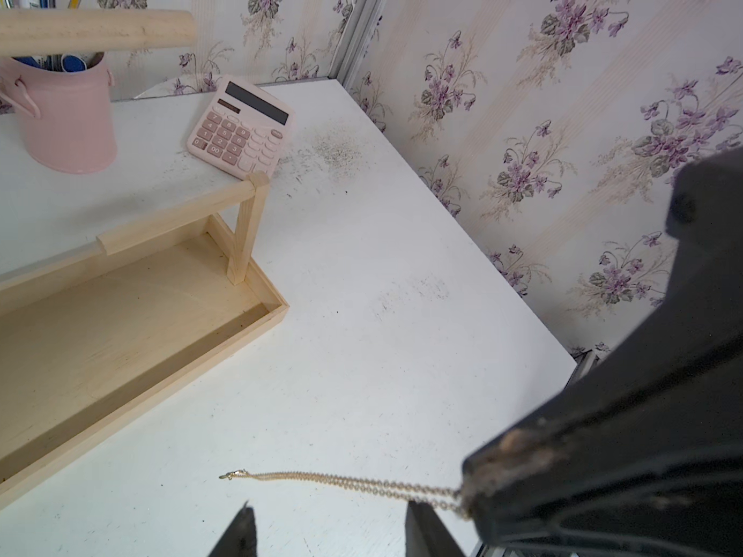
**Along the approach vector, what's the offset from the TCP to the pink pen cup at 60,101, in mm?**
341 mm

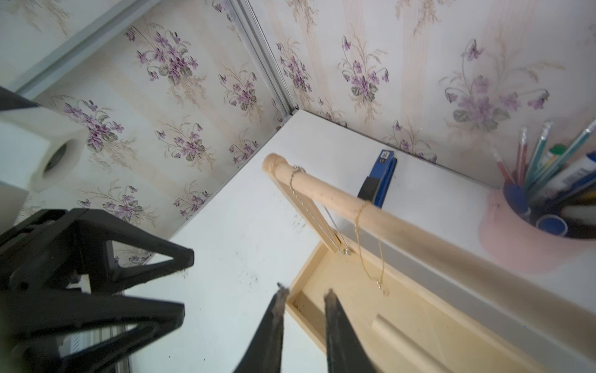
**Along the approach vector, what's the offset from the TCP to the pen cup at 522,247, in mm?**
130 mm

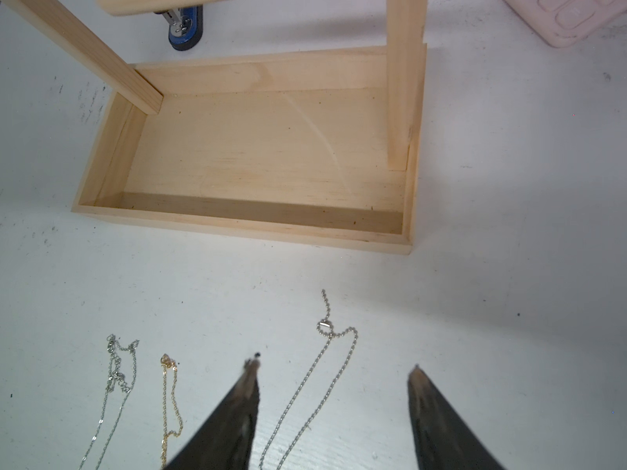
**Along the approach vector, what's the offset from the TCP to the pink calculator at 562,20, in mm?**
198 mm

